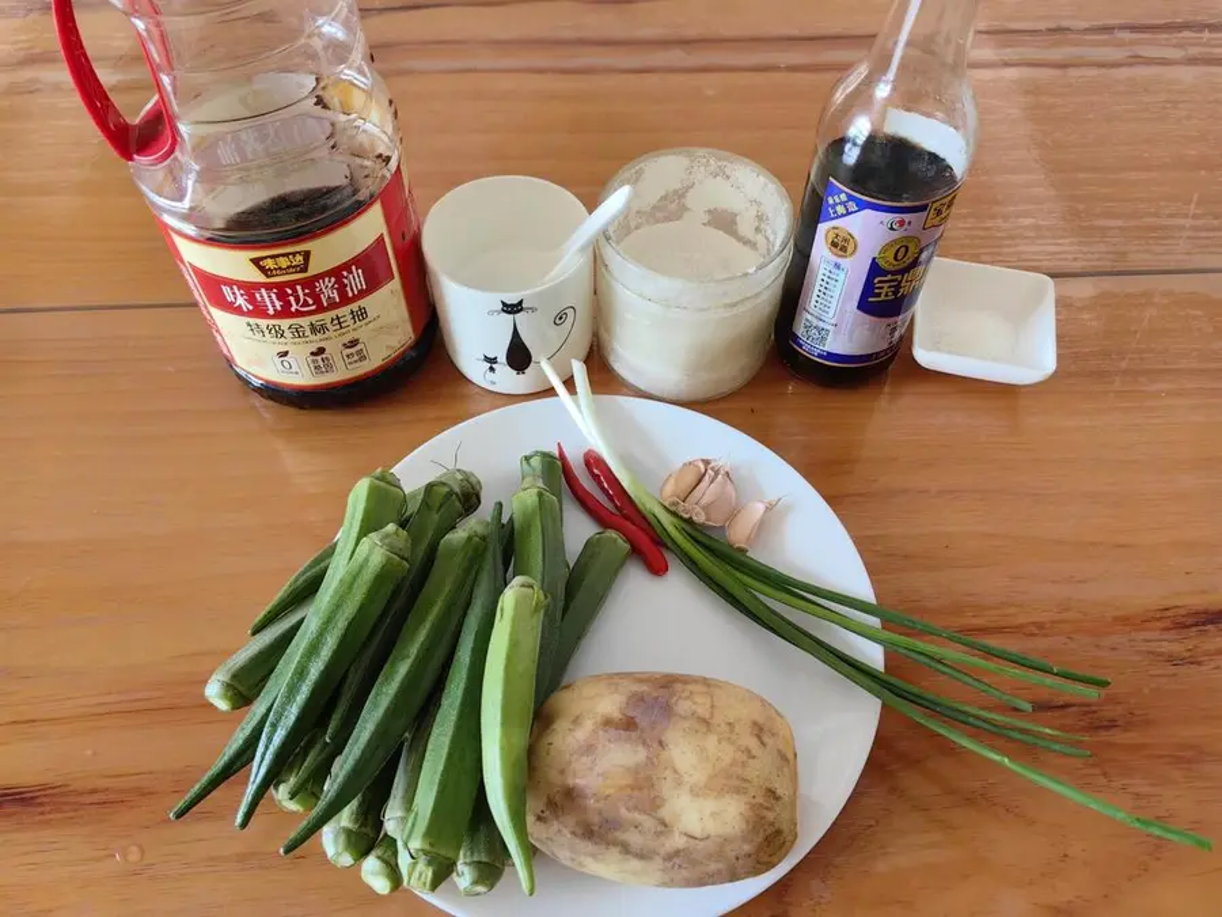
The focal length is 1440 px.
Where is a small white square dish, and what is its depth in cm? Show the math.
Pixel: (986, 322)
Edge pixels: (917, 306), (1055, 338)
Size in the image = sqrt((1055 - 917)^2 + (338 - 306)^2) = 142 px
Actual size: about 7.3 cm
Distance from the camera = focal length * actual size / size in the image = 1440 * 7.3 / 142 = 74.0 cm
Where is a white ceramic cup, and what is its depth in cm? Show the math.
Pixel: (505, 279)
Edge pixels: (492, 178), (527, 393)
Size in the image = sqrt((527 - 492)^2 + (393 - 178)^2) = 218 px
Actual size: about 10.6 cm
Distance from the camera = focal length * actual size / size in the image = 1440 * 10.6 / 218 = 70.0 cm
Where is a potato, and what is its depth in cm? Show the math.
Pixel: (663, 781)
Edge pixels: (530, 765), (796, 795)
Size in the image = sqrt((796 - 530)^2 + (795 - 765)^2) = 268 px
Actual size: about 10.2 cm
Distance from the camera = focal length * actual size / size in the image = 1440 * 10.2 / 268 = 54.8 cm
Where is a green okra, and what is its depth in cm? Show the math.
Pixel: (456, 731)
Edge pixels: (427, 889), (500, 506)
Size in the image = sqrt((500 - 427)^2 + (889 - 506)^2) = 390 px
Actual size: about 15.0 cm
Distance from the camera = focal length * actual size / size in the image = 1440 * 15.0 / 390 = 55.4 cm
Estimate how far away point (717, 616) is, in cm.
63.4
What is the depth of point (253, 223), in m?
0.623
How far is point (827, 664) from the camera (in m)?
0.604
